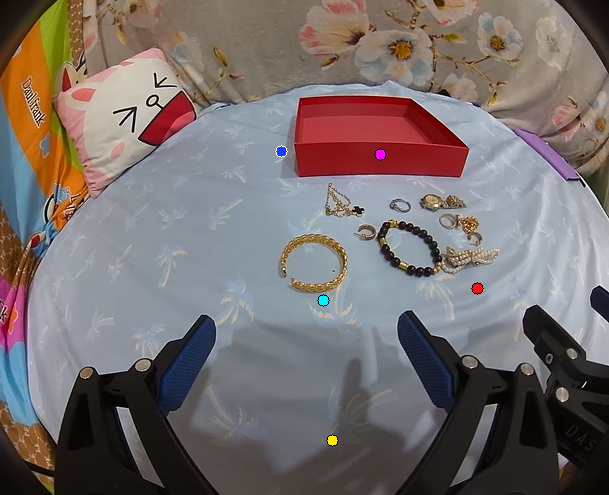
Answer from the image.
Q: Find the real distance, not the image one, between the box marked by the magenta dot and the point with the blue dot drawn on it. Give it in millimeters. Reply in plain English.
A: Around 162 mm.
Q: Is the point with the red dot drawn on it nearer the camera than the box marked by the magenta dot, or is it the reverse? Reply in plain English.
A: It looks like the point with the red dot drawn on it is nearer.
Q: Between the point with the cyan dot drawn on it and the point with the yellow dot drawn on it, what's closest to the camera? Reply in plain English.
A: The point with the yellow dot drawn on it sits closer.
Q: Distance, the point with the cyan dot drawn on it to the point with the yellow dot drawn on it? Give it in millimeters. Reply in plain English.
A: My estimate is 108 mm.
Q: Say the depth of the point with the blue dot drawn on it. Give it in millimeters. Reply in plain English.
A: About 351 mm.
